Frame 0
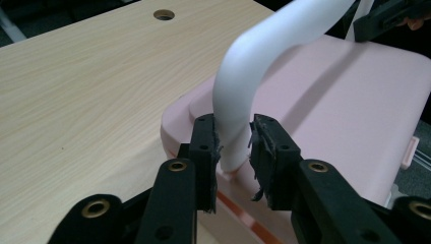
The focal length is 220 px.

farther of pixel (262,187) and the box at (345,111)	box at (345,111)
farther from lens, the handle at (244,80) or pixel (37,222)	pixel (37,222)
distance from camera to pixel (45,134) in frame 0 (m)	0.311
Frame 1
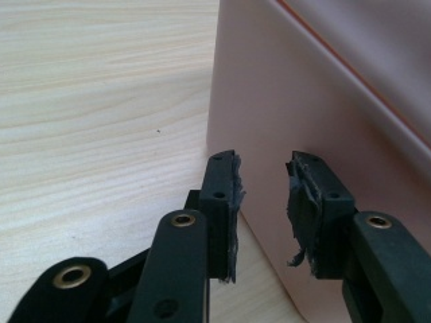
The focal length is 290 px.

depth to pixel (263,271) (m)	0.167
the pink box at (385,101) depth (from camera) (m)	0.070
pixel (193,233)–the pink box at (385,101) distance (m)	0.057
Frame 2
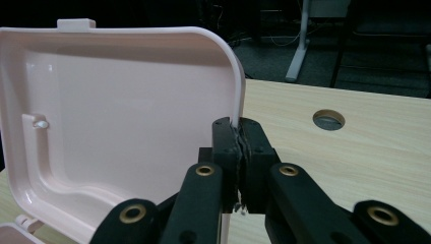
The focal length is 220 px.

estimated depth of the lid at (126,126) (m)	0.176
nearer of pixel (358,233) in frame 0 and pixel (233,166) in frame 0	pixel (358,233) in frame 0
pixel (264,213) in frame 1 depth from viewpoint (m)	0.161
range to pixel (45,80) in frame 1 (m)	0.239
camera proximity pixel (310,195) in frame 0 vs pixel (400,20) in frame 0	pixel (310,195) in frame 0
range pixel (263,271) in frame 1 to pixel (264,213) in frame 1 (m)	0.035
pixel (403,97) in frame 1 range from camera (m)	0.066
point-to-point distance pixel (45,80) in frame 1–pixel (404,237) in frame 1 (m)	0.261
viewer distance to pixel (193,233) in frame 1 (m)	0.067
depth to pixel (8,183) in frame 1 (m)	0.185
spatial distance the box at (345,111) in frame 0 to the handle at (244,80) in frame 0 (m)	0.116
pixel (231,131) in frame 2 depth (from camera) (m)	0.092
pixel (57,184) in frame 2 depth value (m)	0.208
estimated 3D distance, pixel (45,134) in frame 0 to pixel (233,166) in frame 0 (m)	0.317
